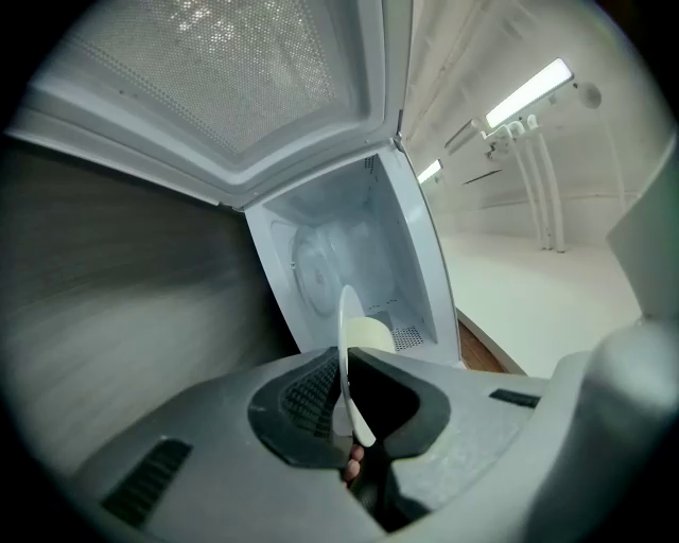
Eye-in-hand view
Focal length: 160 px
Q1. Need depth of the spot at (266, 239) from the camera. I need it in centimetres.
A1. 22.1 centimetres

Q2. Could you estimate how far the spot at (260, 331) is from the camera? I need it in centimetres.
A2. 19.7 centimetres

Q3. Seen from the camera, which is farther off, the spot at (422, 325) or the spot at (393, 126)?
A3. the spot at (422, 325)

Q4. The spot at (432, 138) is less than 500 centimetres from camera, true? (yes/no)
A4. yes

